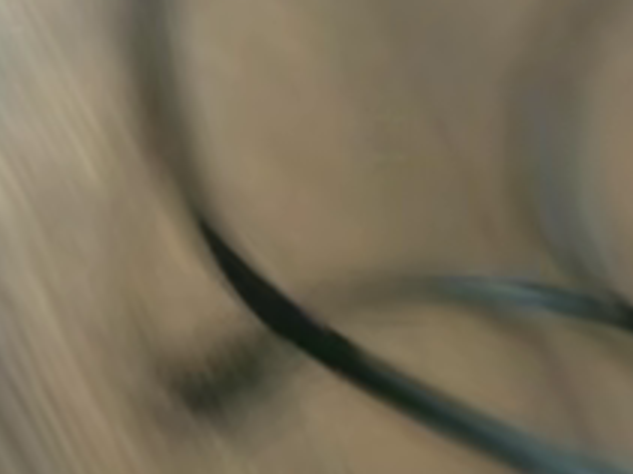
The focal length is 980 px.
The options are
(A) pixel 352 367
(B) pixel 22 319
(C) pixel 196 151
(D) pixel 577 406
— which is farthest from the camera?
(D) pixel 577 406

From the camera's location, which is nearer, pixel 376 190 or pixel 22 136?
pixel 22 136

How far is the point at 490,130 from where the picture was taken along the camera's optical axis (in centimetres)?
26.5

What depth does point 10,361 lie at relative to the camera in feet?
0.63

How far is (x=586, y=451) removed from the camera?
28.4 cm

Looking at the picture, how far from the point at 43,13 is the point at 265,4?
0.178 feet

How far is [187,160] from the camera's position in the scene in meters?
0.21

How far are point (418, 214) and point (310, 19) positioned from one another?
5.6 centimetres

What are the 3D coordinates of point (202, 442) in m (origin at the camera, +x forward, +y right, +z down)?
(0.216, -0.026, 0.046)

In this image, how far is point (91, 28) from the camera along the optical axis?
20.2 cm

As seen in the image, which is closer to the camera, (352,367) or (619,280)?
(352,367)

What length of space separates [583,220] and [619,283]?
0.075 ft

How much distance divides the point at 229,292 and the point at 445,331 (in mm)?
64

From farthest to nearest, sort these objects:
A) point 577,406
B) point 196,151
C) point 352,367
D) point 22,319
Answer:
point 577,406
point 352,367
point 196,151
point 22,319

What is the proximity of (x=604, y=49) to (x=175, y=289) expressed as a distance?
14.9cm

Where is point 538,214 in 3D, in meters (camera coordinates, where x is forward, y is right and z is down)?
(0.274, 0.058, -0.006)

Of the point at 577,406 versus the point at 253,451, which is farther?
the point at 577,406

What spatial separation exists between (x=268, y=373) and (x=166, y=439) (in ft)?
0.10

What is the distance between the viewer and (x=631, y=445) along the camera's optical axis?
0.29 m

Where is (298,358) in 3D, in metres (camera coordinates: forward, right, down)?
(0.231, -0.005, 0.028)

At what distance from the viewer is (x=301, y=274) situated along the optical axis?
23.1 cm

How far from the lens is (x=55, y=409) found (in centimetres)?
19.6

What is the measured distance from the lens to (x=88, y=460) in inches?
7.89
